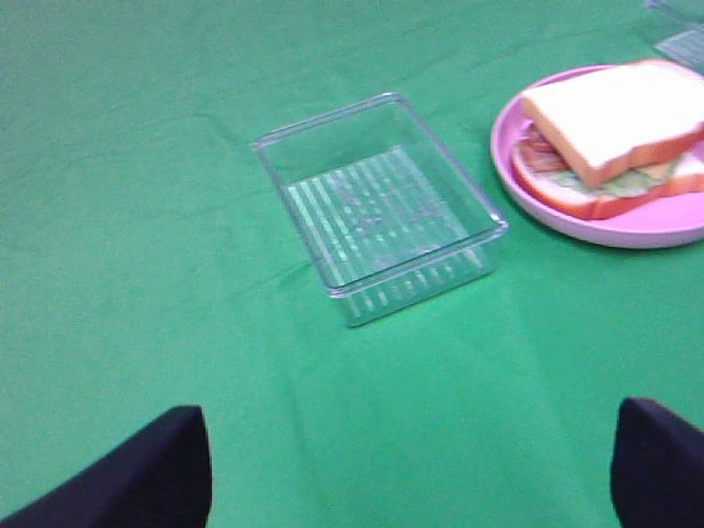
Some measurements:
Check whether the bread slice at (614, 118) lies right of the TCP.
yes
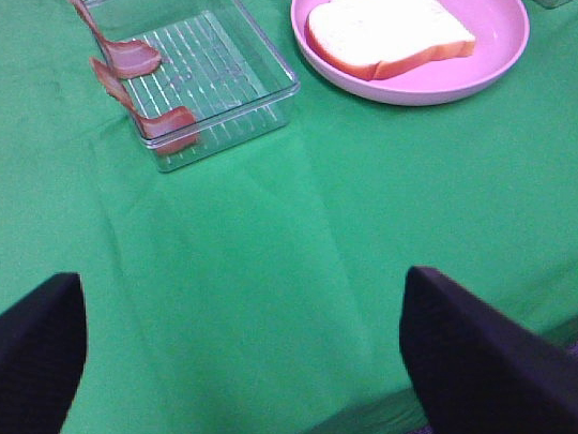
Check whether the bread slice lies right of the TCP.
yes
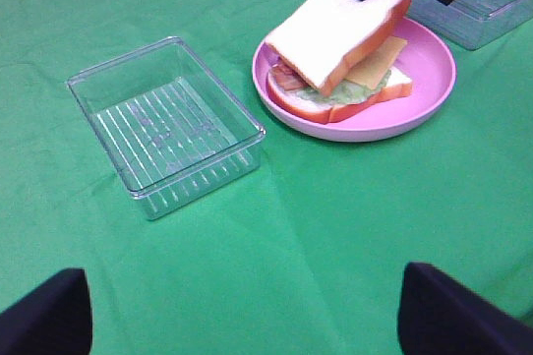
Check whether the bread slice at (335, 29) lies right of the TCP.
yes
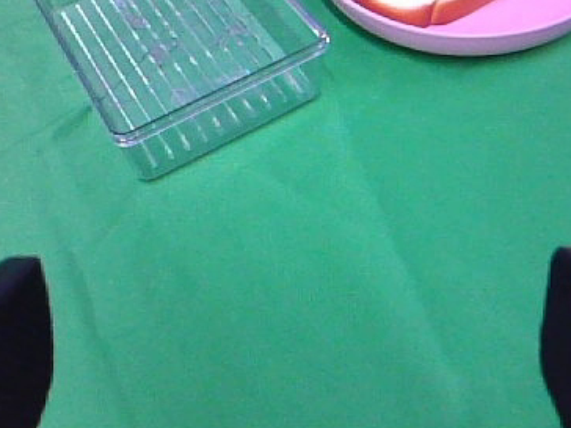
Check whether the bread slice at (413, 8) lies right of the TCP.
yes
